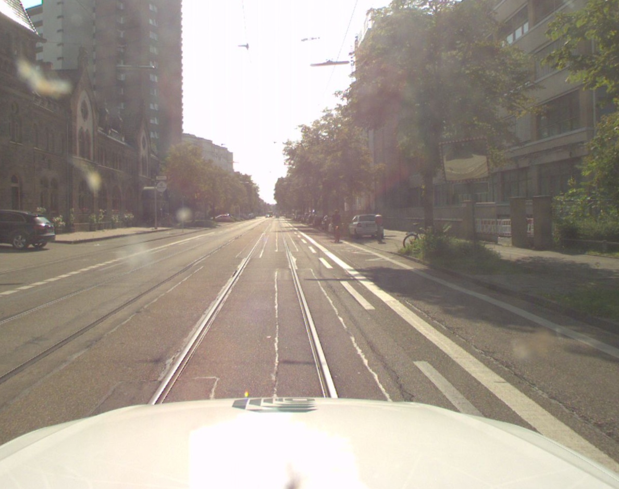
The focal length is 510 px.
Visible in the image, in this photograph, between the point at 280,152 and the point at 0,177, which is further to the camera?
the point at 280,152

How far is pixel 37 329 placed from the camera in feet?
22.0

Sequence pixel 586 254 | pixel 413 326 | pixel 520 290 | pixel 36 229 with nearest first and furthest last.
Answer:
pixel 413 326, pixel 520 290, pixel 586 254, pixel 36 229

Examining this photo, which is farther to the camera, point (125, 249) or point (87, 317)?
point (125, 249)

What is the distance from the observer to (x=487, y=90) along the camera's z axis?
17877 millimetres

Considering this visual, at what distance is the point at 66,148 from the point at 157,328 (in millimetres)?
31427

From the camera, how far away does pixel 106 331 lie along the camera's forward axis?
6625 mm

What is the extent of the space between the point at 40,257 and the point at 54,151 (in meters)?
16.3

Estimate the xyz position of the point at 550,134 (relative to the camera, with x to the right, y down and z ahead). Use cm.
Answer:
(1620, -745, 3540)

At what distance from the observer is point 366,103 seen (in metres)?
16.8

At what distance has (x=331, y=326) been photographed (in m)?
6.90

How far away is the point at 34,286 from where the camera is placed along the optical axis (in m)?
10.9

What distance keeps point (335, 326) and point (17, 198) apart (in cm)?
2649

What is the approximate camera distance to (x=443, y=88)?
49.3 ft

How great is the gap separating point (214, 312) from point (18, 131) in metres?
25.3

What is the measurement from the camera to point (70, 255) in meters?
19.6

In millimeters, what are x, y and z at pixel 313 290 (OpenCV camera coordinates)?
(39, 877, 9968)

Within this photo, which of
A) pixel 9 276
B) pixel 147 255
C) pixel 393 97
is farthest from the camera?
pixel 147 255

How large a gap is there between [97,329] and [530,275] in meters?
9.56

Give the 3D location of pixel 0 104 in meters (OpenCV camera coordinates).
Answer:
(-16.41, -7.27, 25.01)

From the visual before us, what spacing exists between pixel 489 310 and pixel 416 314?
1186 millimetres

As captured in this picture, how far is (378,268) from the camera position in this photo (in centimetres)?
1419

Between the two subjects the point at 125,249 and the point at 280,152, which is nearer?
the point at 125,249
